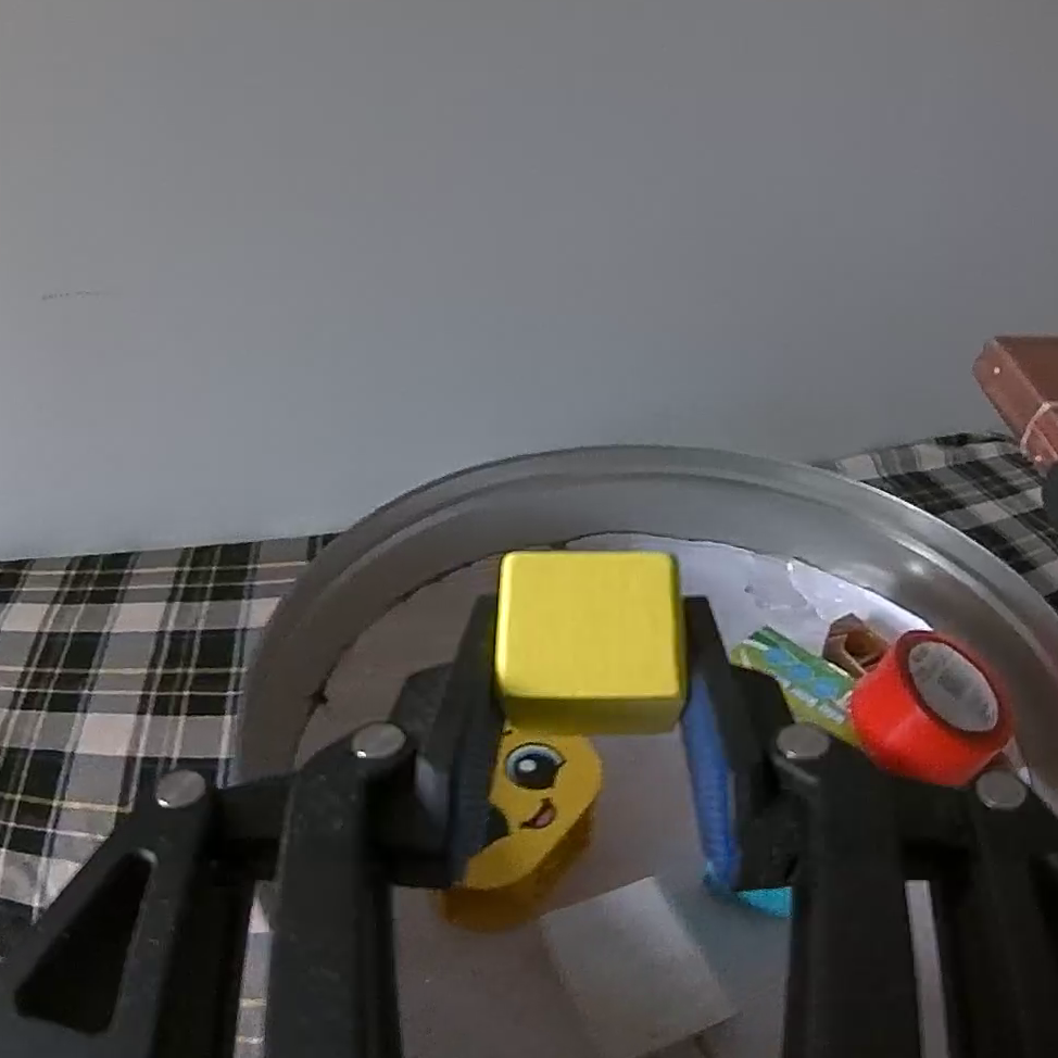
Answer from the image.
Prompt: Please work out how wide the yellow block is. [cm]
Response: Roughly 2.9 cm.

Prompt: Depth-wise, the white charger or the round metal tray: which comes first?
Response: The white charger.

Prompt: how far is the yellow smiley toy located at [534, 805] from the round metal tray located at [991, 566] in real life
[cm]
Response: Roughly 18.5 cm.

